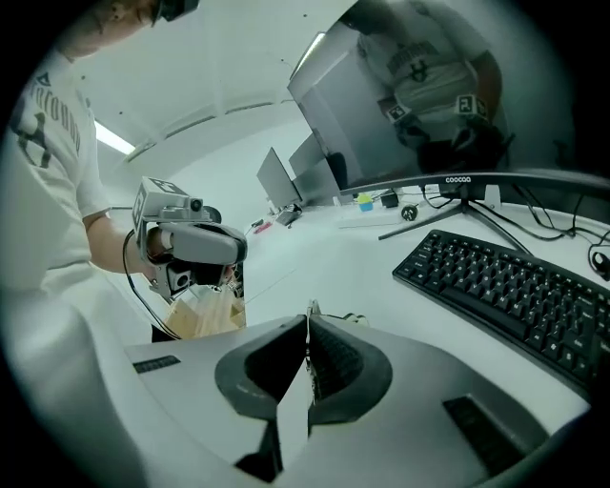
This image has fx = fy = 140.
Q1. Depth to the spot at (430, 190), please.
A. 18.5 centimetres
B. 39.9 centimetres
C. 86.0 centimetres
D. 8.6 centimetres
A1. B

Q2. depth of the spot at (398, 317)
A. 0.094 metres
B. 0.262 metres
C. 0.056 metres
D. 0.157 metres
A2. D

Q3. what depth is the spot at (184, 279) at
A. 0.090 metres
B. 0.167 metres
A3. B

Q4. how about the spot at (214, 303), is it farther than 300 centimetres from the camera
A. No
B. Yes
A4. A

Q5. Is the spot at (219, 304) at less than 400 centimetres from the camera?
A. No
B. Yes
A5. B

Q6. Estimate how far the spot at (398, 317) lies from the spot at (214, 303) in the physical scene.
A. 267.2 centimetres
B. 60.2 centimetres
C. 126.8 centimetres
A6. A

